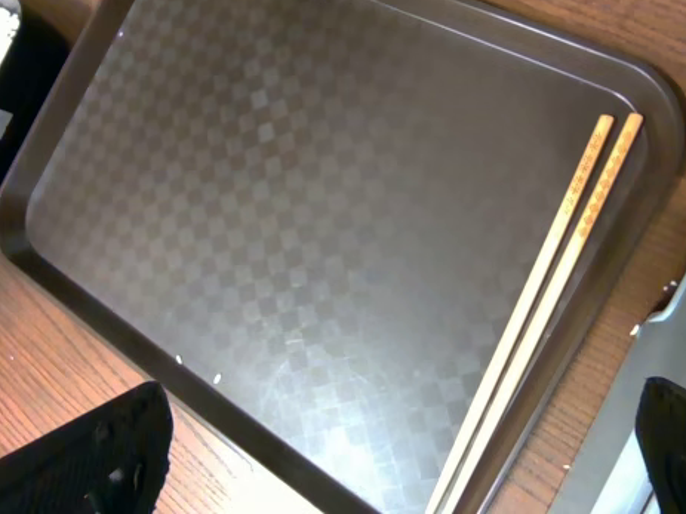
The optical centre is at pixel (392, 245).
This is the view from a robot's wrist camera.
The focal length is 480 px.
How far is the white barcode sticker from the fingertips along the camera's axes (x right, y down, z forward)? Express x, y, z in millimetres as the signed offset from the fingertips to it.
[-294, -132, 265]
